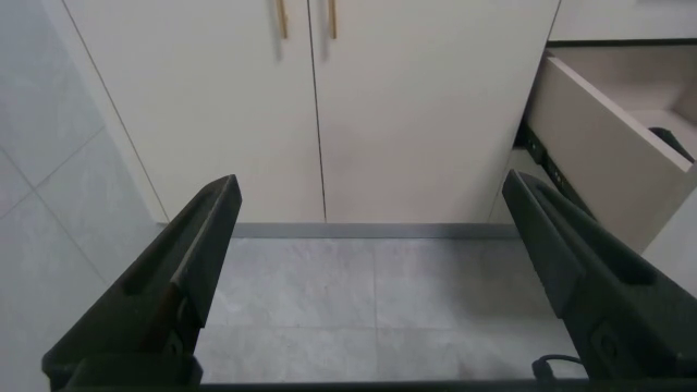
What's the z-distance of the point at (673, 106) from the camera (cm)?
70.5 cm or so.
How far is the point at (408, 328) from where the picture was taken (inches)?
I'd estimate 31.9 in.
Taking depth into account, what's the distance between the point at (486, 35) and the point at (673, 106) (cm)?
Around 44.4 cm.
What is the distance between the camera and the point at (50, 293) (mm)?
About 574 mm.
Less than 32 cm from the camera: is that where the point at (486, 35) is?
no
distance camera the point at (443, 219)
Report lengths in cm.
I'd say 90.1 cm.
